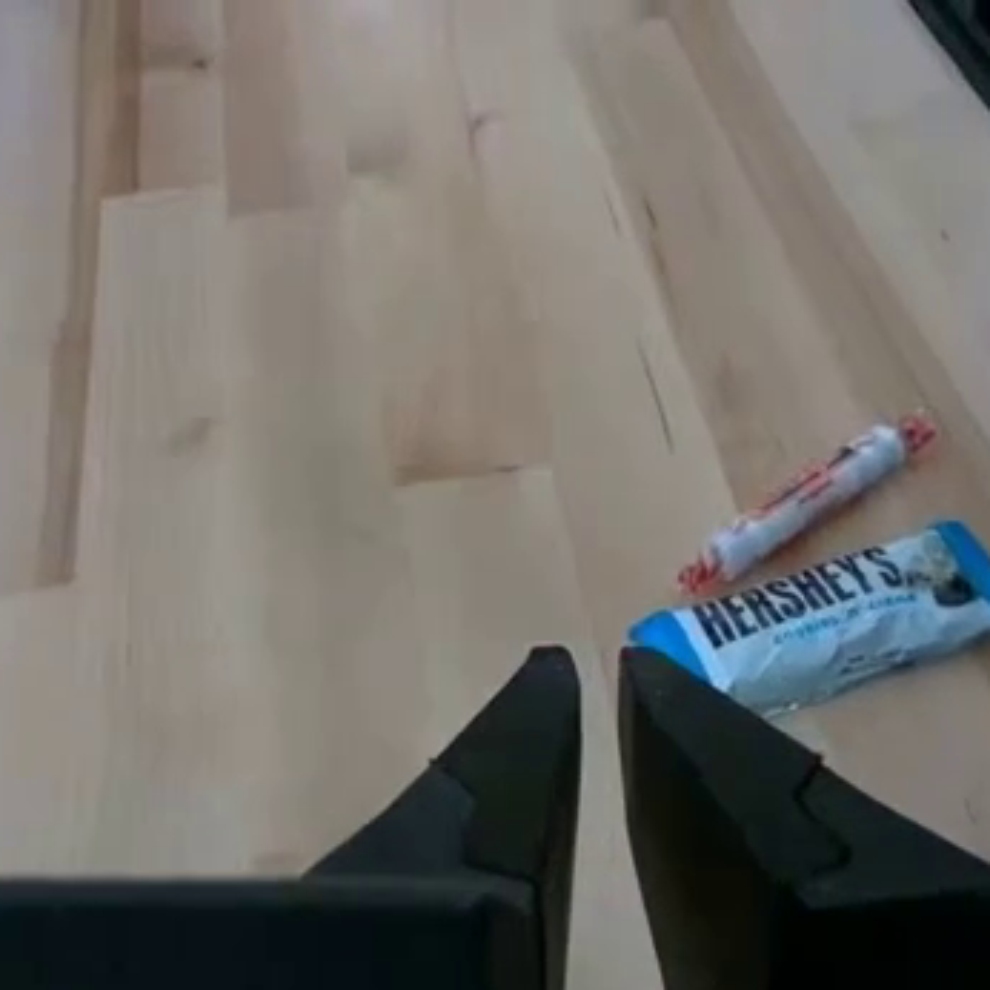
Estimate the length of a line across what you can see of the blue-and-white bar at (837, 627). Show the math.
True span ≈ 3.0 cm
Endpoints: (817, 563), (856, 686)
Span in the image = √((856 - 817)² + (686 - 563)²) = 129 px
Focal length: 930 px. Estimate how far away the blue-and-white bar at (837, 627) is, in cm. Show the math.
Depth = focal length · true span / span in the image = 930 · 3.0 / 129 = 21.6 cm
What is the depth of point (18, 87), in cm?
35.9
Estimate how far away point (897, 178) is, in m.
0.32
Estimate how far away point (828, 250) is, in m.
0.30
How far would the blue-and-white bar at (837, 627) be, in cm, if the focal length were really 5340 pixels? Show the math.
Depth = focal length · true span / span in the image = 5340 · 3.0 / 129 = 124.2 cm
